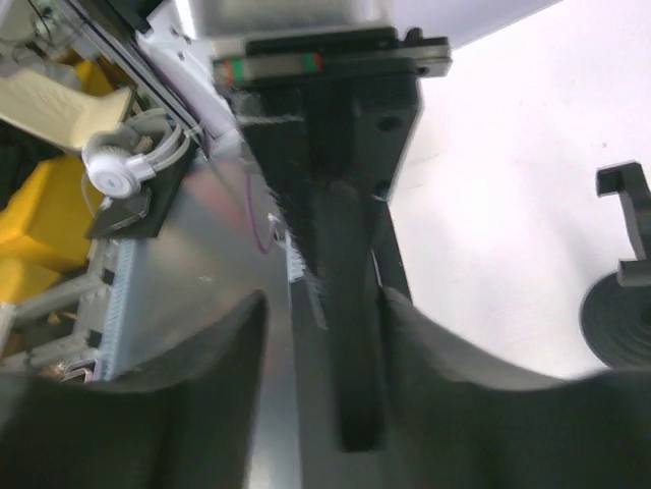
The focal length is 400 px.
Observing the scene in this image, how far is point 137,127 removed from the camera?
0.88 m

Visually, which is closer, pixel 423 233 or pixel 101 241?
pixel 423 233

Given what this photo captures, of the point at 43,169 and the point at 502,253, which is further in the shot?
the point at 43,169

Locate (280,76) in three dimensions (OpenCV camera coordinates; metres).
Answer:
(-0.014, -0.052, 0.120)

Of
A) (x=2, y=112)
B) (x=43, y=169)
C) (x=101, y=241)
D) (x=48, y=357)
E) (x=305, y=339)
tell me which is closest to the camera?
(x=305, y=339)

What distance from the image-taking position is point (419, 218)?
0.54 m

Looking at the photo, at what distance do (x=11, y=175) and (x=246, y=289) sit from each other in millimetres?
2326

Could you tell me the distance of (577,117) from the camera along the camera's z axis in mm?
506

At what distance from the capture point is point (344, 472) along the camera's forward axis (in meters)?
0.42

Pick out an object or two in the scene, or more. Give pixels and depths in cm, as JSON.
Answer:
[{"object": "black phone stand", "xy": [618, 296], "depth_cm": 38.2}]

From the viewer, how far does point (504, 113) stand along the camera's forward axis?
559 millimetres

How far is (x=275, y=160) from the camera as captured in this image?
0.466 ft

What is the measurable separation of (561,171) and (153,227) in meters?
0.68

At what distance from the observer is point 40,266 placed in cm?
220.0

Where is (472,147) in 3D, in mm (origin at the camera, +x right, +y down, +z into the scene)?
(204, -143, 554)

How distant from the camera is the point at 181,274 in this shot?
682mm

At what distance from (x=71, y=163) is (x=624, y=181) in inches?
104.03

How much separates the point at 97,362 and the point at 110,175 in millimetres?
350
